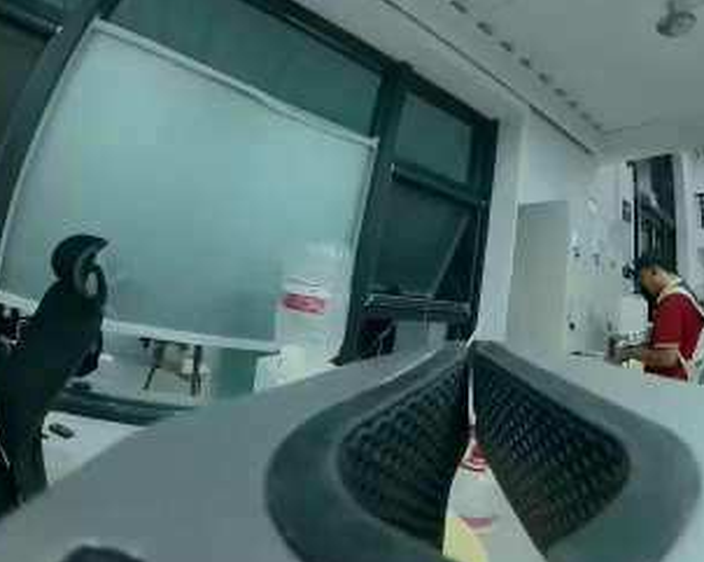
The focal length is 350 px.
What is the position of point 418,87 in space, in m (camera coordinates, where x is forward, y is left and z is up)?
(2.063, -0.392, 1.269)

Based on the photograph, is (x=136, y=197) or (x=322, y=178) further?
(x=322, y=178)

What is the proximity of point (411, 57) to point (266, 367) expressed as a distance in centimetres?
182.6

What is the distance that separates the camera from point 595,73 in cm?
175.3

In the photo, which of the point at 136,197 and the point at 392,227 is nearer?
the point at 136,197

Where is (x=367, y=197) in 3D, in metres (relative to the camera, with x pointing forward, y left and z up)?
(1.939, -0.073, 0.459)

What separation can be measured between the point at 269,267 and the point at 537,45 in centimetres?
211.3

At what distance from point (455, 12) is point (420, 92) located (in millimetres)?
591

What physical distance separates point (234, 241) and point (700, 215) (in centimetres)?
852.5

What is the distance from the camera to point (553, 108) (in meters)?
2.189

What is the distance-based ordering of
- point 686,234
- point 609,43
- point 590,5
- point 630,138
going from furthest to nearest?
point 686,234
point 630,138
point 609,43
point 590,5

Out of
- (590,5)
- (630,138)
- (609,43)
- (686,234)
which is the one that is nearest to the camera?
(590,5)

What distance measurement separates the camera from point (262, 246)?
1.786 m

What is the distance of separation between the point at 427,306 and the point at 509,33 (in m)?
1.833

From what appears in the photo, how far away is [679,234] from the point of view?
16.587 ft

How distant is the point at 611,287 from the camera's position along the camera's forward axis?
201.0 cm

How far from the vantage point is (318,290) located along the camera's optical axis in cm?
128.7

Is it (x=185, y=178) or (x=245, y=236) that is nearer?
(x=185, y=178)

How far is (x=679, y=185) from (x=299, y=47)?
24.923ft

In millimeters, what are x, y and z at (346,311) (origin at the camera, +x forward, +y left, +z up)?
(1384, 23, -114)

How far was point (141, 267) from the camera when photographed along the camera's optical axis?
1545 mm

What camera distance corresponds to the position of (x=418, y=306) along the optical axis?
84.09 inches

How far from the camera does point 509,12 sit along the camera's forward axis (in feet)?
4.922
